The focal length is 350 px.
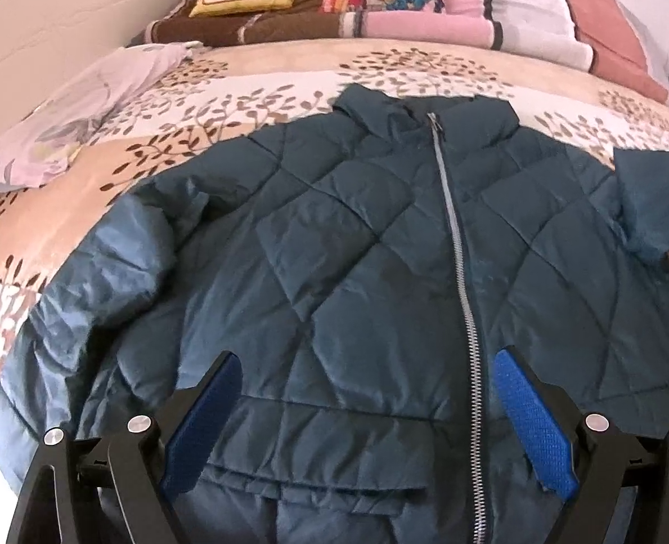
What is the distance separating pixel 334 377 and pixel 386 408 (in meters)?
0.04

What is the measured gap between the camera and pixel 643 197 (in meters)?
0.25

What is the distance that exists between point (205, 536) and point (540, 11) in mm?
1463

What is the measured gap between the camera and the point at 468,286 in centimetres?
25.0

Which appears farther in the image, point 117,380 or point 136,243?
point 136,243

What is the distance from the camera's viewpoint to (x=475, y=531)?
14.3 centimetres

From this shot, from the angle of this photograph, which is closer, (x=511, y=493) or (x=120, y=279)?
(x=511, y=493)

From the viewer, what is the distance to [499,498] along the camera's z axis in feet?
0.50

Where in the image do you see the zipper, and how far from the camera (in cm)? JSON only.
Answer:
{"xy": [458, 263], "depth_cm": 26.3}

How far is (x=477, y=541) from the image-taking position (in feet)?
0.46

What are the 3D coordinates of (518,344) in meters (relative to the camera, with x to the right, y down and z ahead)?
(0.128, 0.053, 0.213)

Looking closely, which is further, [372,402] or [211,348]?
[211,348]

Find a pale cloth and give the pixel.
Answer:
(62, 128)

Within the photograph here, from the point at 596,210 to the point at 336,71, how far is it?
568mm

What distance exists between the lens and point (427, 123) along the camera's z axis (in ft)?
1.30

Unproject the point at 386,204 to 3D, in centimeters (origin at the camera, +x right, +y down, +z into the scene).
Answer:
(4.6, -6.0, 30.2)

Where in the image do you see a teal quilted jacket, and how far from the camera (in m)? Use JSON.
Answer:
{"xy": [349, 263], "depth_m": 0.259}

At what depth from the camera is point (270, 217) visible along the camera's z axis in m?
0.29

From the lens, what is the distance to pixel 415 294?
9.51 inches

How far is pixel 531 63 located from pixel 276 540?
1094 mm

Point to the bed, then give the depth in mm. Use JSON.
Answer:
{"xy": [282, 71], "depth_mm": 649}
